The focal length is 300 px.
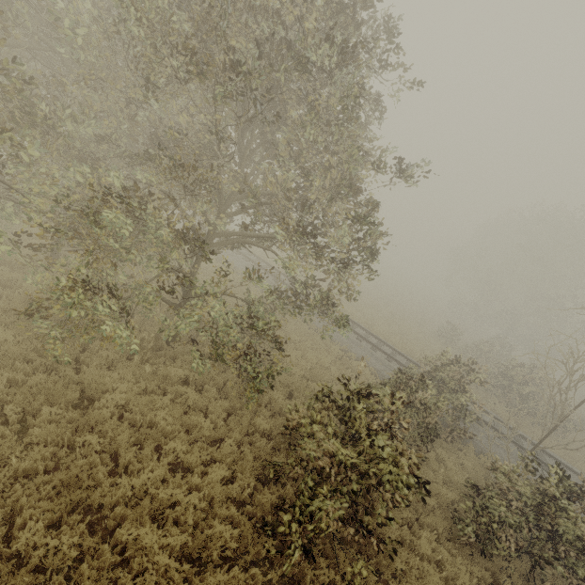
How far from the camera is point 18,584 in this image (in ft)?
14.0

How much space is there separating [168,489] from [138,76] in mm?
8167

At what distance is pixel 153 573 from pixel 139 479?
2.00m

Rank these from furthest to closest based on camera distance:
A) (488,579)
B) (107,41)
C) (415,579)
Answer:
1. (488,579)
2. (415,579)
3. (107,41)

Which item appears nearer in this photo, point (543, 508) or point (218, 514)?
point (218, 514)

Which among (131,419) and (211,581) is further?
(131,419)

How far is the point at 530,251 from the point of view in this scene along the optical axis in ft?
103

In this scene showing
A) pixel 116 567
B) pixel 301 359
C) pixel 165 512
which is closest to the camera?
pixel 116 567

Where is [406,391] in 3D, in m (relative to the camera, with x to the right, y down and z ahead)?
(3.88, 3.36, 10.29)

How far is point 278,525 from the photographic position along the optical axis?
6.26 m

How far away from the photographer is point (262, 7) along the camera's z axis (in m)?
5.21

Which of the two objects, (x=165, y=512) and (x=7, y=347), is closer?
(x=165, y=512)

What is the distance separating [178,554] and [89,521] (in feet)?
5.71

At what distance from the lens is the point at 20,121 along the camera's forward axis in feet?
21.4

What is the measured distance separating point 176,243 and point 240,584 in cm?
698

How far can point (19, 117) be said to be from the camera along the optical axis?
255 inches

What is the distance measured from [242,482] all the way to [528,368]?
2076 centimetres

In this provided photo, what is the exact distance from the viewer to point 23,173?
6.47 metres

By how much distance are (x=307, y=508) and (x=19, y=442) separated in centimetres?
554

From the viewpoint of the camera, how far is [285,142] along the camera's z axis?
7.31m

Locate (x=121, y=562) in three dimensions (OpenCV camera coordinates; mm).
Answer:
(-2976, 4710, 5289)

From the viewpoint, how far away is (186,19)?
19.1 feet

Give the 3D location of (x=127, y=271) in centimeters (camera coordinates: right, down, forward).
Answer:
(-740, -96, 1344)
